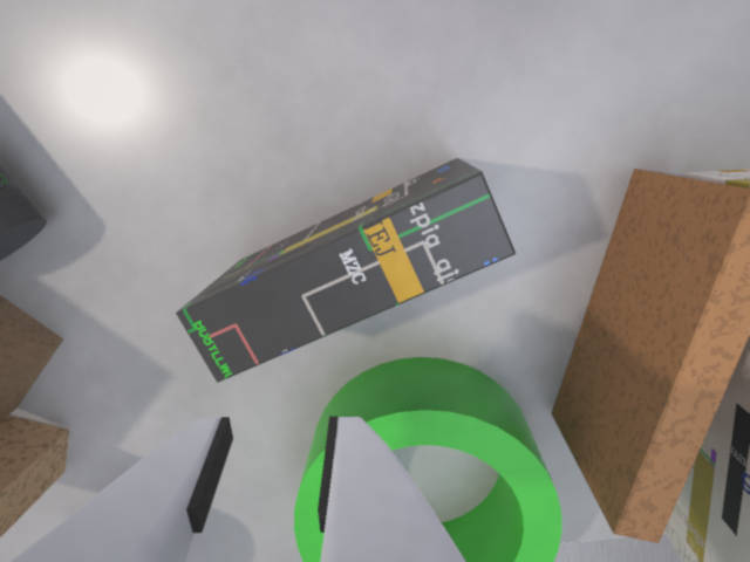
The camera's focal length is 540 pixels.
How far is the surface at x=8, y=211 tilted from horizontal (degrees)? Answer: 75
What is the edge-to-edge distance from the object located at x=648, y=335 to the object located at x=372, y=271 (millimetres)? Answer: 54
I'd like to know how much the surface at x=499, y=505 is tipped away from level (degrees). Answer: 90
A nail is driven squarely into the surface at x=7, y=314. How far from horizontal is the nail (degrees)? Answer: 0
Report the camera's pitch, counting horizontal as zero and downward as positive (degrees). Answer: 74
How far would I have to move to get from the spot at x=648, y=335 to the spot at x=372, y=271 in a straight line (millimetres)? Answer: 96
